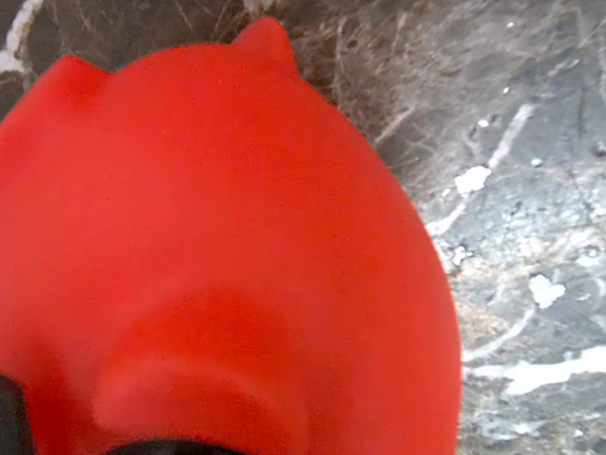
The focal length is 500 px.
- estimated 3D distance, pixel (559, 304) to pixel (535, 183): 3.8 cm
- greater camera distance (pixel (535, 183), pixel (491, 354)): Pixel (491, 354)
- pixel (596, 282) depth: 16.5 cm
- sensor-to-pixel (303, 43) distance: 14.8 cm
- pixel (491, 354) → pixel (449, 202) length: 5.2 cm
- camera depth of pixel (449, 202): 16.2 cm
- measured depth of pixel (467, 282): 17.1 cm
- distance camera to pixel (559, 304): 17.0 cm
